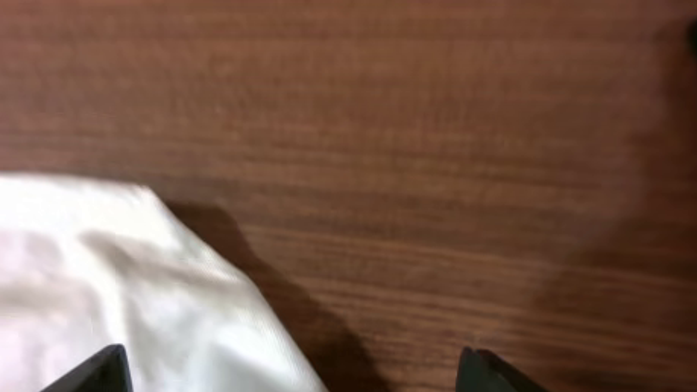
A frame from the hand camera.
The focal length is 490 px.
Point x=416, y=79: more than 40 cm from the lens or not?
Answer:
no
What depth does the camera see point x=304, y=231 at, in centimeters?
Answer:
Measured from the camera, point x=304, y=231 is 14.0 cm away.
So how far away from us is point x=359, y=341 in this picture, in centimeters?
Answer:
Measured from the camera, point x=359, y=341 is 12.9 cm away.
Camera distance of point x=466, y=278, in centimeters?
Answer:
The camera is separated from point x=466, y=278 by 13.3 cm.
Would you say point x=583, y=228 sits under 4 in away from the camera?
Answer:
no
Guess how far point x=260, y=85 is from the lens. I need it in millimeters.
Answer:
From the lens, point x=260, y=85 is about 159 mm away.
